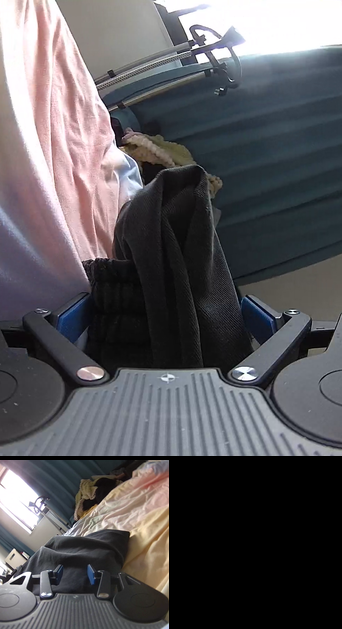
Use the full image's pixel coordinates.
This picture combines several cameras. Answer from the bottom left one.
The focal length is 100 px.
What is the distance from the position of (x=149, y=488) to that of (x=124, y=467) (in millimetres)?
1362

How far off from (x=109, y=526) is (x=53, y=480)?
1.366 m

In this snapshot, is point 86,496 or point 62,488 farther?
point 62,488

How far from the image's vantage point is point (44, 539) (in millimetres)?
1735

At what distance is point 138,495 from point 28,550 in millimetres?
1980

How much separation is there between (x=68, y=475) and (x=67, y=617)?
1620mm

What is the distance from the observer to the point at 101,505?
0.471 metres

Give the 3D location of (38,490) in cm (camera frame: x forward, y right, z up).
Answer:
(123.0, -69.6, 85.2)

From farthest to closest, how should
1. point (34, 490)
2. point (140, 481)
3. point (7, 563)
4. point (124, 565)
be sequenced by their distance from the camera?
1. point (34, 490)
2. point (7, 563)
3. point (140, 481)
4. point (124, 565)

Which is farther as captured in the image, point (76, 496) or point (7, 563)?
point (76, 496)

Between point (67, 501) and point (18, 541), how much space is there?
4.072 feet

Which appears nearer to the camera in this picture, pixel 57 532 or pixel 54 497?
pixel 54 497

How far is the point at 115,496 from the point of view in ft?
1.363

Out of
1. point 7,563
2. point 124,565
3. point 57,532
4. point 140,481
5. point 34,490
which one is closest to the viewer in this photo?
point 124,565

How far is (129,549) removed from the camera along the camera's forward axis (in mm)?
210

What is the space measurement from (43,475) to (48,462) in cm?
23.1

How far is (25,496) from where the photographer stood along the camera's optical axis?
135.4 cm

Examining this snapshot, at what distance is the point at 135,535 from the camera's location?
22.0cm

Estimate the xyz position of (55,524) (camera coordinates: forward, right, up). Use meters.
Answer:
(1.324, -0.414, 0.283)

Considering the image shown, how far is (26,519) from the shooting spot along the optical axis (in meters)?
1.600

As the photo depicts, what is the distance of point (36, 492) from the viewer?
123.2 centimetres

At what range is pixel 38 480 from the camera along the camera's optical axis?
114.5 cm

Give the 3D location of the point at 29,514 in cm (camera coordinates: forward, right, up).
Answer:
(156.6, -102.5, 57.8)
